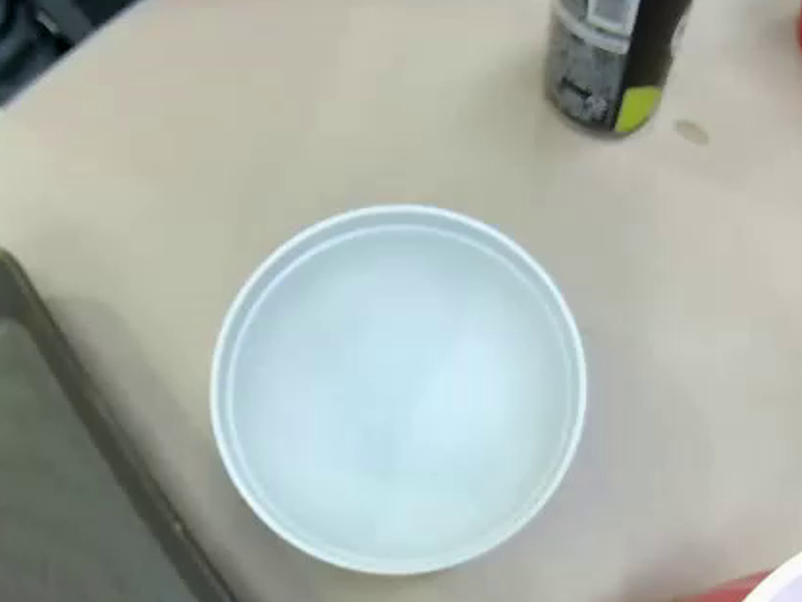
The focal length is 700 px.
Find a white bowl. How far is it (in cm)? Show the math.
Location: (396, 388)
Opposite edges: (399, 205), (399, 574)
Size in the image = 574 - 205 = 369 px
Actual size ≈ 13.0 cm
Distance from the camera = focal length × actual size / size in the image = 700 × 13.0 / 369 = 24.7 cm
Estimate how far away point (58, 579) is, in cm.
24.4
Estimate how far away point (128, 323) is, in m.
0.261
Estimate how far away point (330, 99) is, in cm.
27.5
